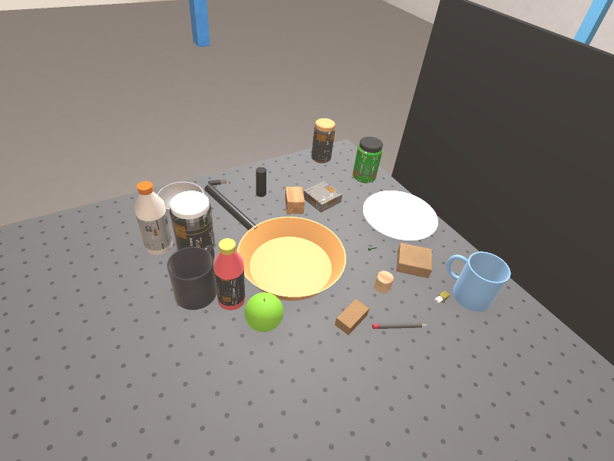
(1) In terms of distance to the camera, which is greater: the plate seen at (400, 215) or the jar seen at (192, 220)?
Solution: plate
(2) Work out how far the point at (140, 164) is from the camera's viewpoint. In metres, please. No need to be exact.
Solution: 2.30
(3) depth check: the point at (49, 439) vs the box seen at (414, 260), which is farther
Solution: box seen at (414, 260)
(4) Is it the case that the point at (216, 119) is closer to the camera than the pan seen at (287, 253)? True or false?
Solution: false
